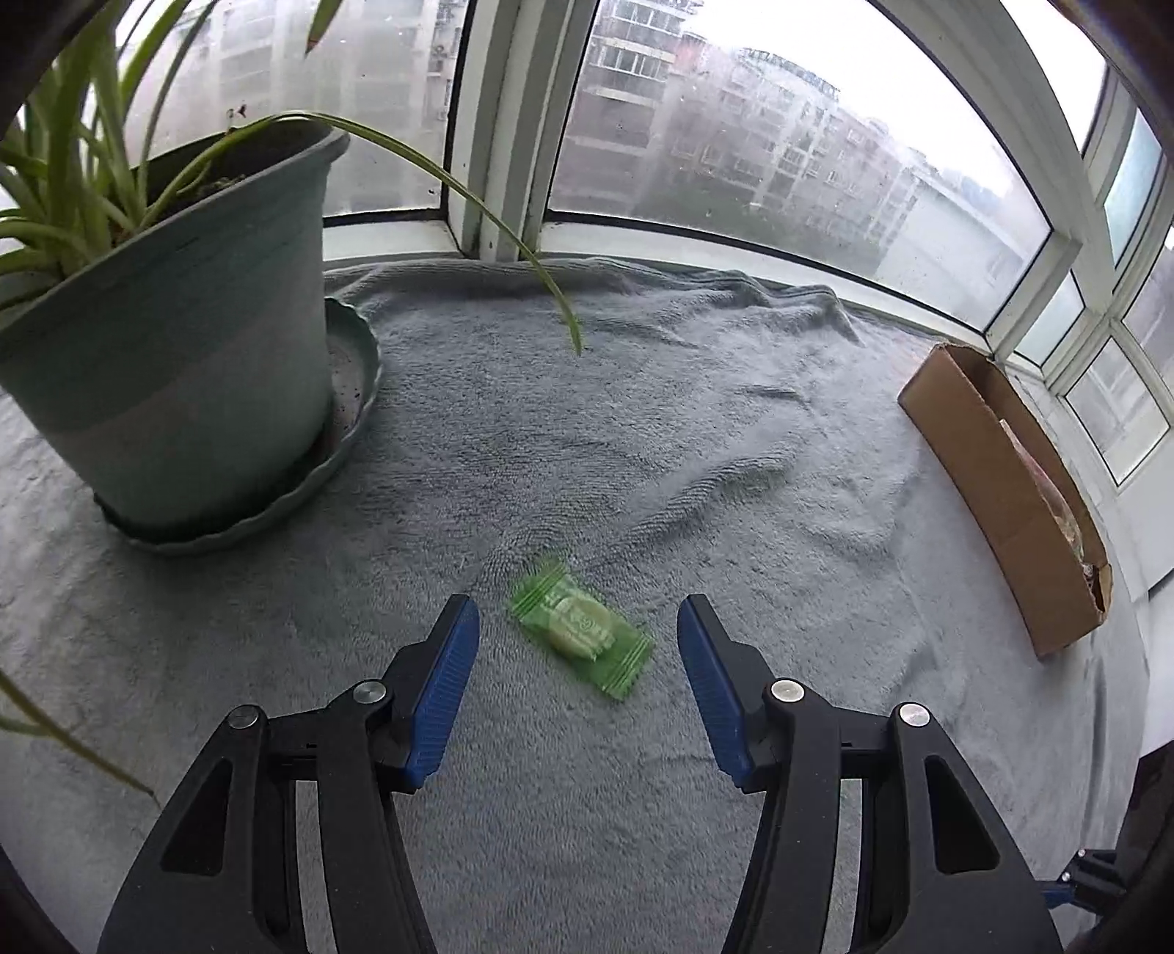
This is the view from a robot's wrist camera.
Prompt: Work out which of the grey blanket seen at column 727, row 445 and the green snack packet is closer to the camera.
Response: the green snack packet

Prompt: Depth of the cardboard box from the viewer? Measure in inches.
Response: around 9.3 inches

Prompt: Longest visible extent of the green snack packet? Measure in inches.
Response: around 1.9 inches

